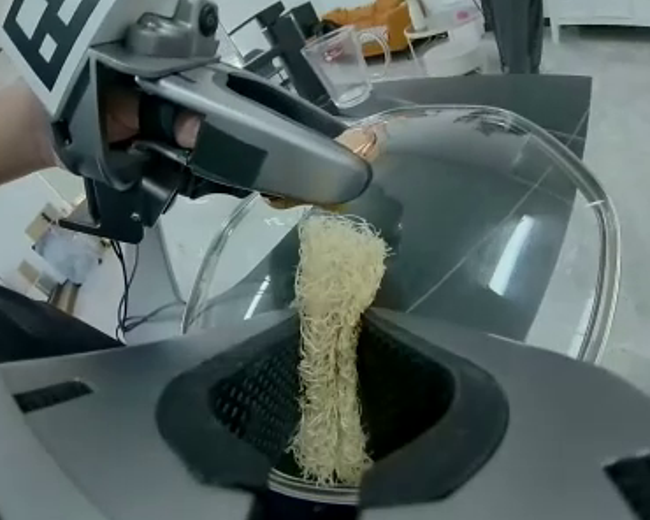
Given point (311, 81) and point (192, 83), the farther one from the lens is point (311, 81).
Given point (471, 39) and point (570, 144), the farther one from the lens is point (471, 39).
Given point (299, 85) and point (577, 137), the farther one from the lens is point (299, 85).
